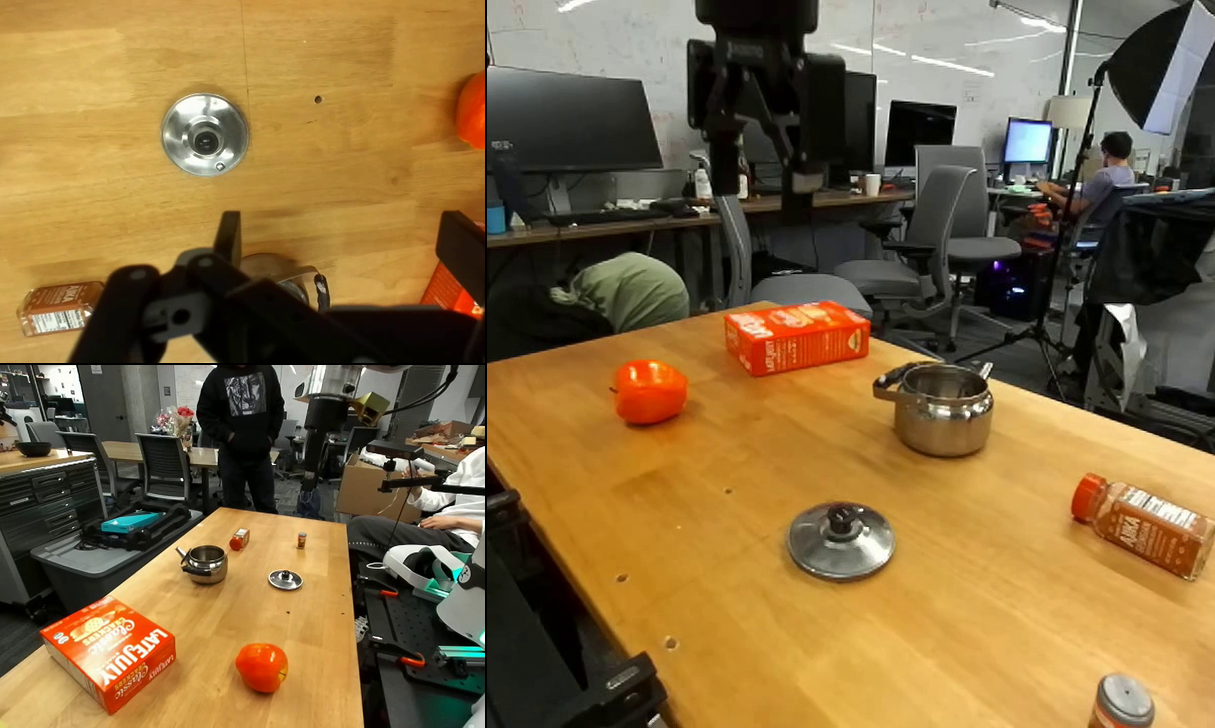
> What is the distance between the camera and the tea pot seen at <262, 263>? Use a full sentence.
The range from the camera to the tea pot seen at <262, 263> is 46.1 centimeters.
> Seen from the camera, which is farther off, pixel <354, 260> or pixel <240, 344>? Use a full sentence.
In this photo, of pixel <354, 260> and pixel <240, 344>, the more distant one is pixel <354, 260>.
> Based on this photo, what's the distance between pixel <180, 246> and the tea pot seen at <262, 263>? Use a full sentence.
The distance of pixel <180, 246> from the tea pot seen at <262, 263> is about 10.5 centimeters.
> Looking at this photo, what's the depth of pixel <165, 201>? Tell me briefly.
The scene depth at pixel <165, 201> is 44.5 centimeters.
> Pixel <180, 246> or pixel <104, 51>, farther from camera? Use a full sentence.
Ranking pixel <180, 246> and pixel <104, 51> by depth, the farther comes out as pixel <180, 246>.
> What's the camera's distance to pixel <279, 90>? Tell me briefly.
Pixel <279, 90> appears at a camera distance of 40.3 centimeters.
